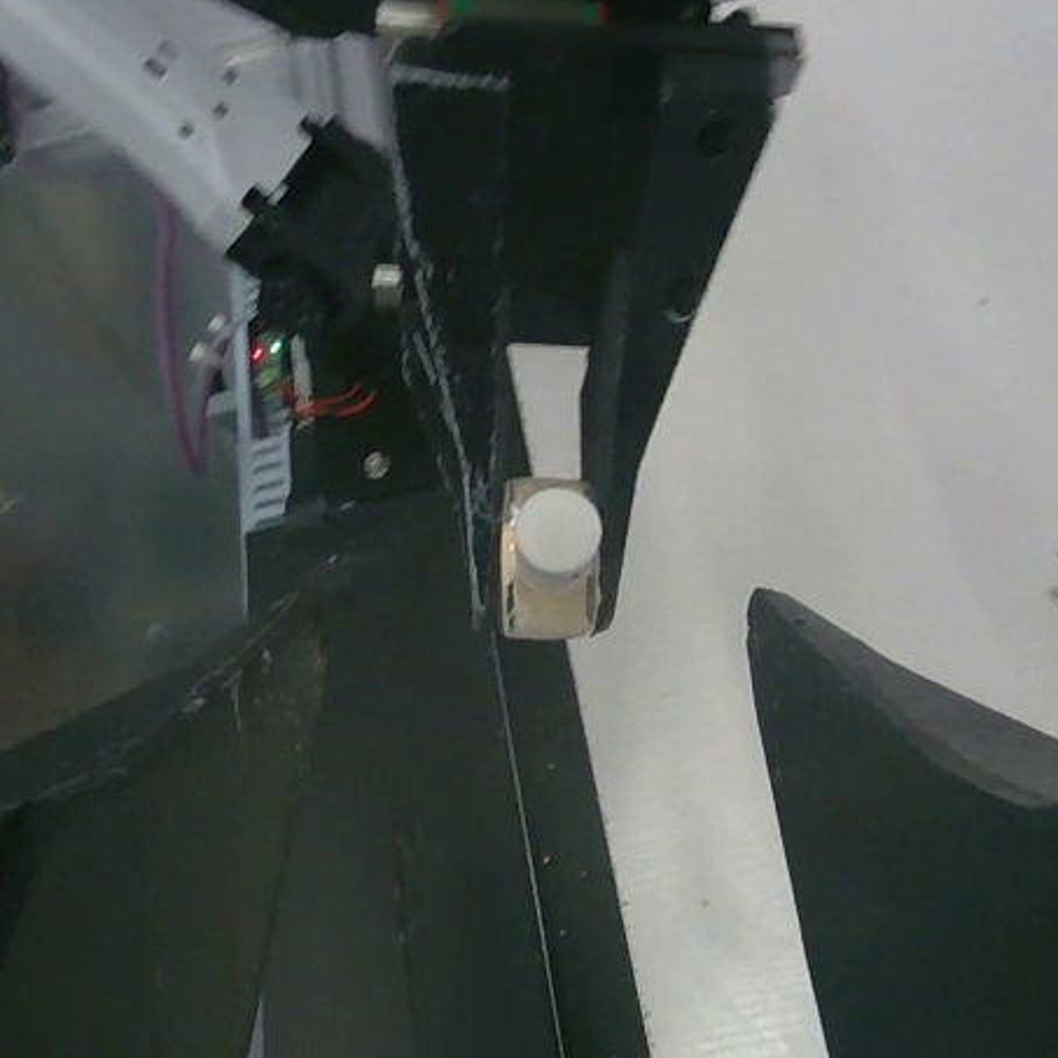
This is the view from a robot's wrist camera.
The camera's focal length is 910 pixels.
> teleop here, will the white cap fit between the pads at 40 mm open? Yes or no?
Yes
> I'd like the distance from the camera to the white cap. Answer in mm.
About 167 mm
